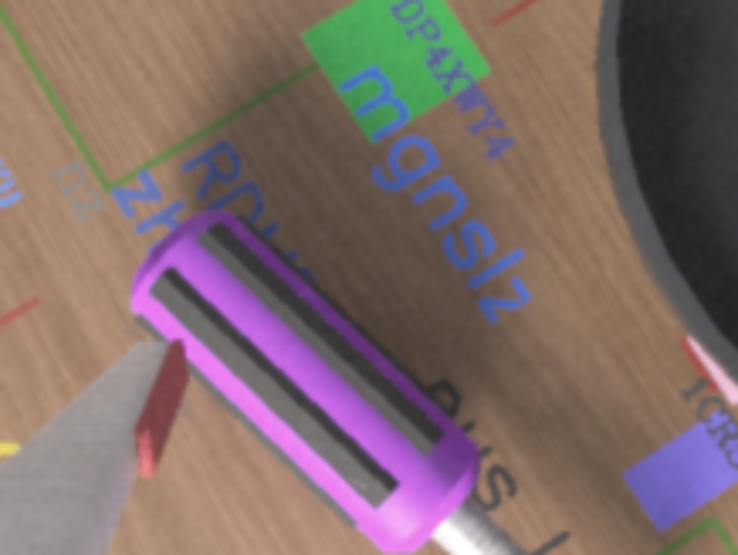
The spot at pixel (x=468, y=191) sits 0.19 m from the camera.
Of the screwdriver seen at (x=370, y=441) and the spot at pixel (x=431, y=343), the one in front from the camera's view is the screwdriver seen at (x=370, y=441).
The spot at pixel (x=231, y=262) is at a depth of 0.16 m.
Going straight from the screwdriver seen at (x=370, y=441) to the spot at pixel (x=468, y=191) covers 0.06 m.
The spot at pixel (x=340, y=478) lies at roughly 0.16 m from the camera.
Measured from the camera, the spot at pixel (x=204, y=499) is 0.18 m away.
Out of the spot at pixel (x=438, y=461) and the spot at pixel (x=560, y=137), closest to the camera is the spot at pixel (x=438, y=461).
